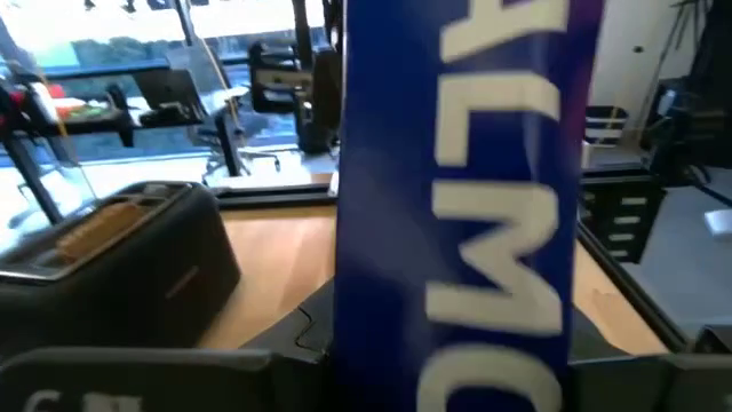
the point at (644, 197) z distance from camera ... 0.737 metres
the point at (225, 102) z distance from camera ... 2.210 metres
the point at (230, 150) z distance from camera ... 2.375 metres
